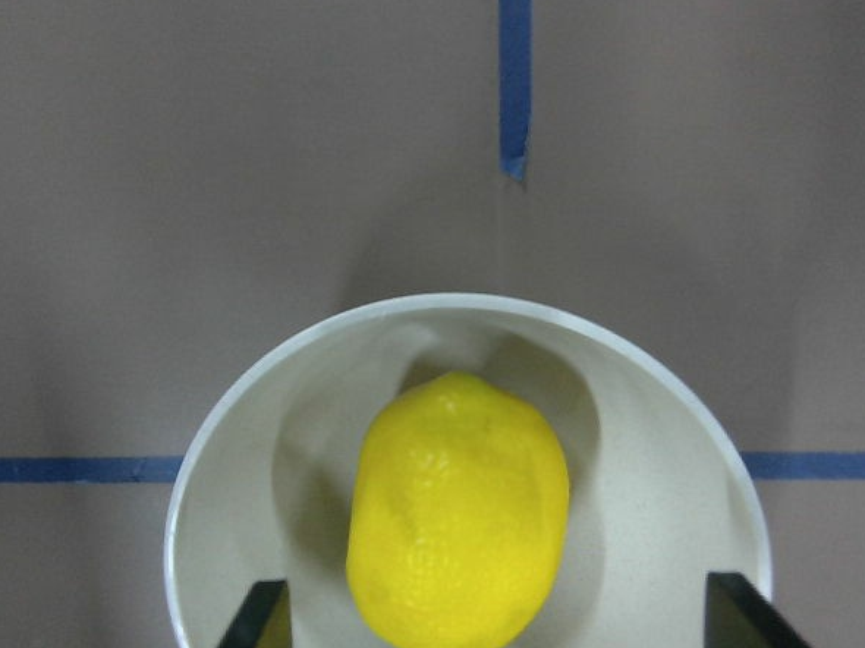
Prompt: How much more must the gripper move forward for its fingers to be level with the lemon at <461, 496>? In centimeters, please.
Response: 2.3 centimeters.

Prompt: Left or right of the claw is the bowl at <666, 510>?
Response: Right.

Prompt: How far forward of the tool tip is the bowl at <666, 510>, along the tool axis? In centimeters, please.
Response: 4.4 centimeters.

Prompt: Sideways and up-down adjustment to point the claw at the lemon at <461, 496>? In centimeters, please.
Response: Left by 0.7 centimeters, then up by 1.5 centimeters.

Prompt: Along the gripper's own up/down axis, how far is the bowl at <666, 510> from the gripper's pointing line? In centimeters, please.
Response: Up by 0.4 centimeters.

